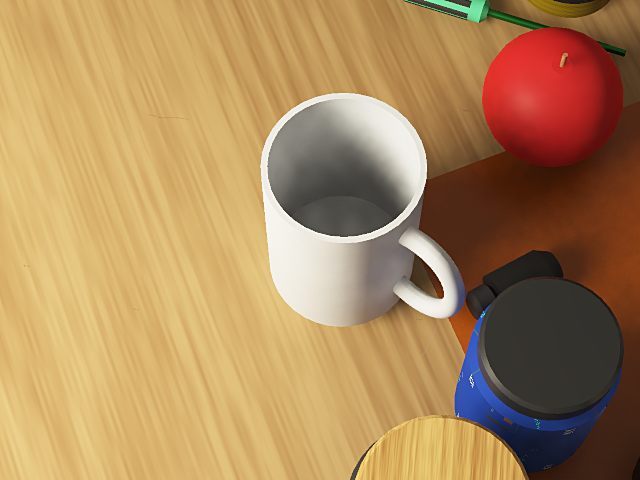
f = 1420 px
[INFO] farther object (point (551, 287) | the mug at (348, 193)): The mug at (348, 193)
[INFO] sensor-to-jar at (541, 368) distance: 616 millimetres
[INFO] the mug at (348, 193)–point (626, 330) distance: 162 millimetres
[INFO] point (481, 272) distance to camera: 746 millimetres
